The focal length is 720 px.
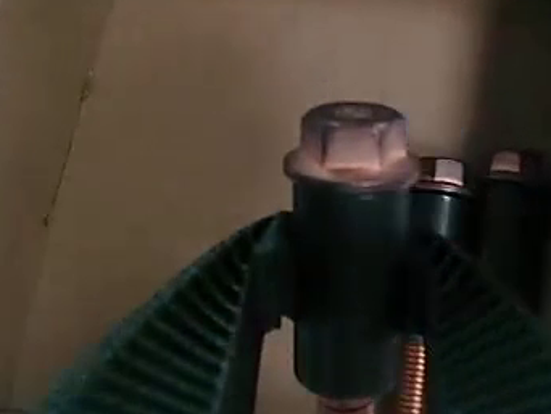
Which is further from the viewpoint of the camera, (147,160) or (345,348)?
(147,160)

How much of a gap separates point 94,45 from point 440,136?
115mm

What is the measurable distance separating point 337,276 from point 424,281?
15mm

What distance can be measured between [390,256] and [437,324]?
0.070 feet

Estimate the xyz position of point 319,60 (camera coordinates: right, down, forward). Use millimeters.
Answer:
(14, -46, 227)

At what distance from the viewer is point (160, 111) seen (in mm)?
234

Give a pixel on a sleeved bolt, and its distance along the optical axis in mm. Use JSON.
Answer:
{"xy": [353, 144], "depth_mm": 117}

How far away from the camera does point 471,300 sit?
0.357ft

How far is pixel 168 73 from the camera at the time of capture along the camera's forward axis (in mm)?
236

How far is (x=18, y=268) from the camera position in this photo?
0.729ft

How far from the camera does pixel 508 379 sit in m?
0.09

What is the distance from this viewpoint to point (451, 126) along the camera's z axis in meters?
0.21

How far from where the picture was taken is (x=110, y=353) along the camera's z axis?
0.10m

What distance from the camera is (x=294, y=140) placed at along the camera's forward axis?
22.3 centimetres

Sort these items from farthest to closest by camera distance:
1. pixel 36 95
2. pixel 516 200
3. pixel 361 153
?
pixel 36 95
pixel 516 200
pixel 361 153

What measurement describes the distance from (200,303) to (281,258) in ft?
0.07

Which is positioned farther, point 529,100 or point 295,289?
point 529,100

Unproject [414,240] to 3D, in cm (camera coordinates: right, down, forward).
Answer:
(2.5, 0.6, 13.2)
